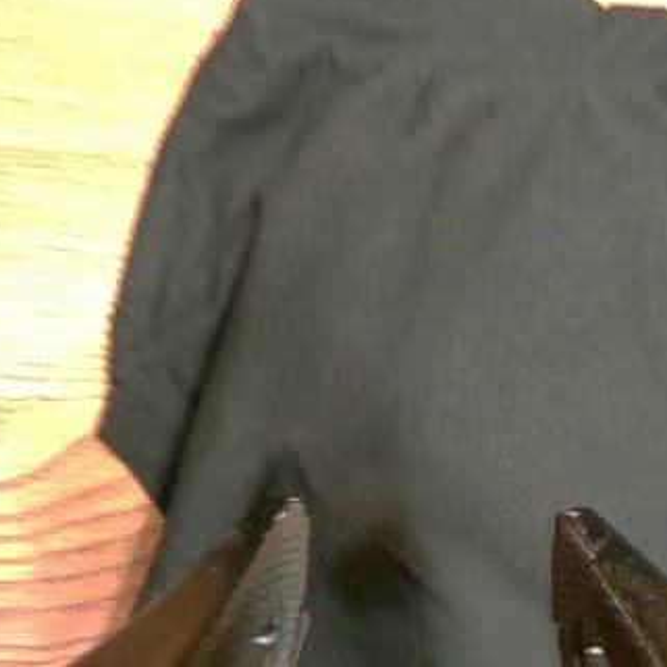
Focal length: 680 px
The black garment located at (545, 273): how far in front of the fingers, along the direction the hand points? Use a full sentence. -> The gripper's remaining advance to be level with the black garment is 17.8 cm.
The black garment sideways from the fingers: how far? Use a full sentence. -> The horizontal offset in the image from the tool tip to the black garment is 4.5 cm to the right.
